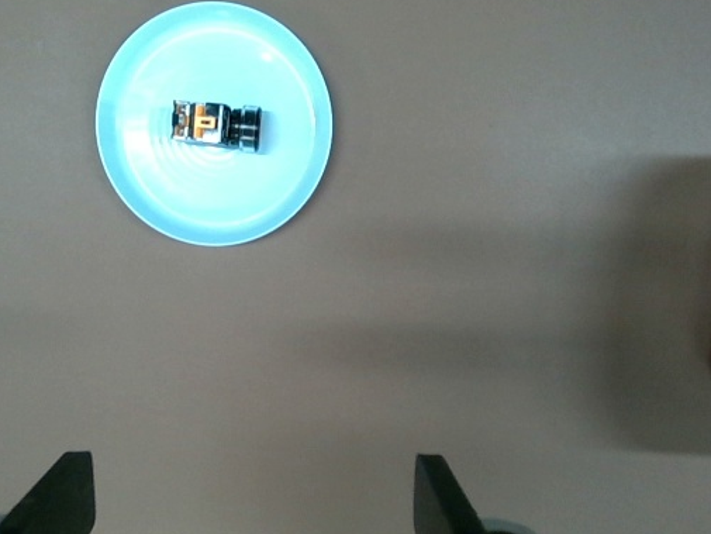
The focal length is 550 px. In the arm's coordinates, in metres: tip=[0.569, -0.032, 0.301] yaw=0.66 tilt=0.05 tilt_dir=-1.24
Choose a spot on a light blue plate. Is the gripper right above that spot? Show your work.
Light blue plate: pixel (204, 52)
Where the gripper would land: (282, 303)
Offset right in the image ≈ -0.056 m
Offset up in the image ≈ 0.203 m
Image right, in the arm's axes = (cos(yaw), sin(yaw)) = (cos(0.66), sin(0.66)) = (0.790, 0.613)
Image up, in the arm's axes = (-sin(yaw), cos(yaw)) = (-0.613, 0.790)
Move = offset right × image right + offset up × image up = -0.056 × (0.790, 0.613) + 0.203 × (-0.613, 0.790) = (-0.169, 0.126) m
Goal = tip + move = (0.569, -0.032) + (-0.169, 0.126) = (0.400, 0.094) m
Distance to move = √((-0.169)² + 0.126²) = 0.211 m
Lined up (within 0.02 m)? 0.211 ≥ 0.02, so no
